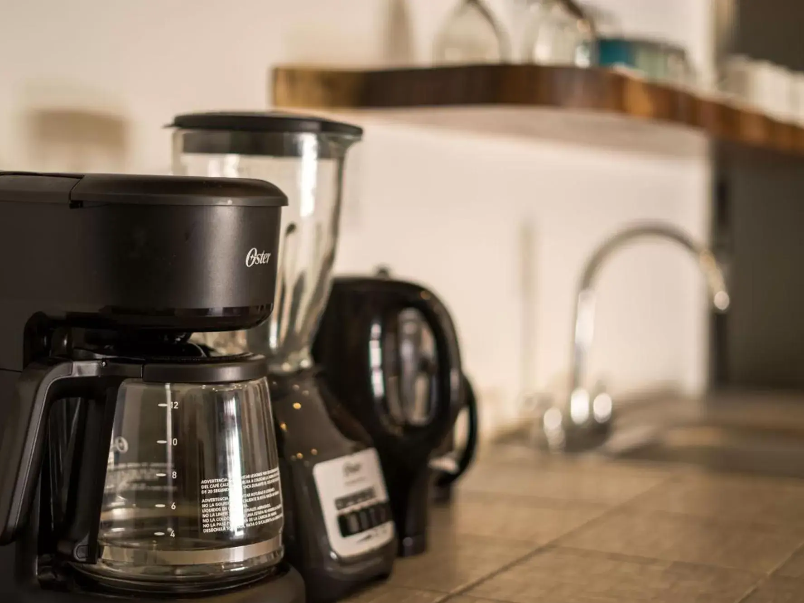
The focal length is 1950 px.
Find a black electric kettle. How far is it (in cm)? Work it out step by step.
Position in the image: (396, 385)
Edges: (371, 277), (425, 548)
Size in pixels = √((425 − 371)² + (548 − 277)²) = 276 px
Physical size ≈ 22.8 cm
Distance from the camera = focal length × physical size ÷ size in pixels = 1950 × 22.8 ÷ 276 = 161.1 cm
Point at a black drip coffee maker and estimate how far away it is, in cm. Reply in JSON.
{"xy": [115, 422], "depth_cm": 131.8}
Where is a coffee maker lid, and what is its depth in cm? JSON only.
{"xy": [112, 188], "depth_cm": 126.4}
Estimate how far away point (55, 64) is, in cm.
152.7
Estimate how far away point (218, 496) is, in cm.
132.4
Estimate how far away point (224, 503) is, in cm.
132.6
